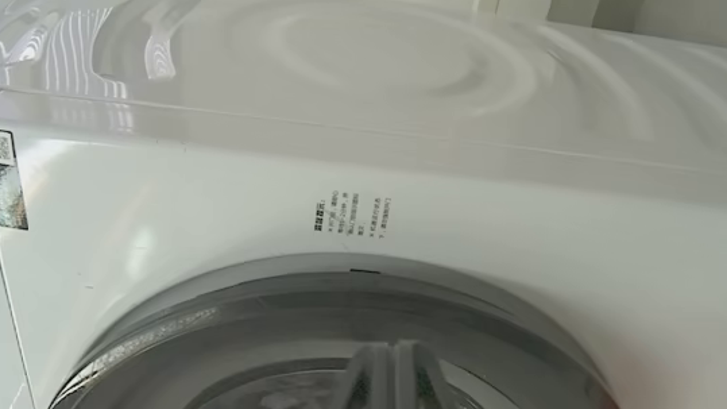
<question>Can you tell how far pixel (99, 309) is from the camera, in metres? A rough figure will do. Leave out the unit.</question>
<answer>0.46</answer>
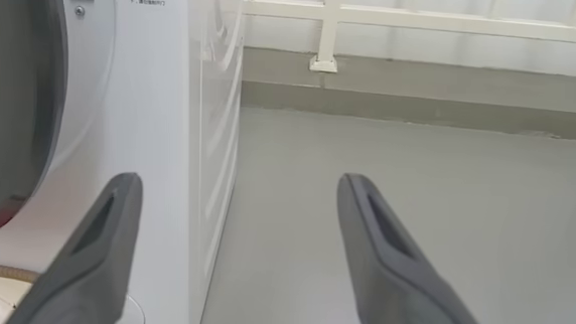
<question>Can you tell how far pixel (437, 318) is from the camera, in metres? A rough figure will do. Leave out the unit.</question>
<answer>0.08</answer>
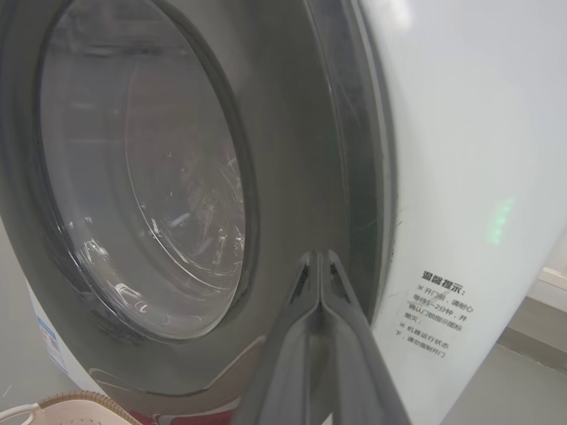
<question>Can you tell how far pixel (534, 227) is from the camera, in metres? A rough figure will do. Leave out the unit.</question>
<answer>0.13</answer>
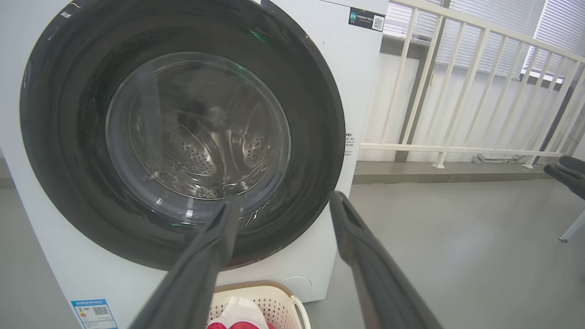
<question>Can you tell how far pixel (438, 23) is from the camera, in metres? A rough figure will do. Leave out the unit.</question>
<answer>1.34</answer>
